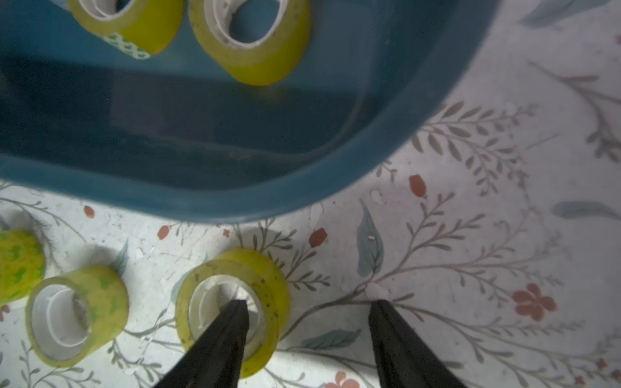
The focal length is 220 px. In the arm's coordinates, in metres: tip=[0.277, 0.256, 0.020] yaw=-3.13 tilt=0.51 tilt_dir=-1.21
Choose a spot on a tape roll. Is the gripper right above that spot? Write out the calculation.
Tape roll: at (72, 326)
Going straight down, the gripper lands at: (312, 304)
Gap right in the picture ~ -0.132 m
Gap up in the picture ~ -0.020 m
Picture right, in the arm's axes = (cos(yaw), sin(yaw)) = (cos(-3.13), sin(-3.13)) = (-1.000, -0.012)
Picture up, in the arm's axes = (-sin(yaw), cos(yaw)) = (0.012, -1.000)
Move = gap right * picture right + gap up * picture up = -0.132 * (-1.000, -0.012) + (-0.020) * (0.012, -1.000) = (0.132, 0.022) m
Target = tip + move = (0.277, 0.256) + (0.132, 0.022) = (0.409, 0.278) m
Distance to move = sqrt(0.132**2 + 0.022**2) = 0.134 m
Lined up (within 0.02 m)? 0.134 >= 0.02, so no
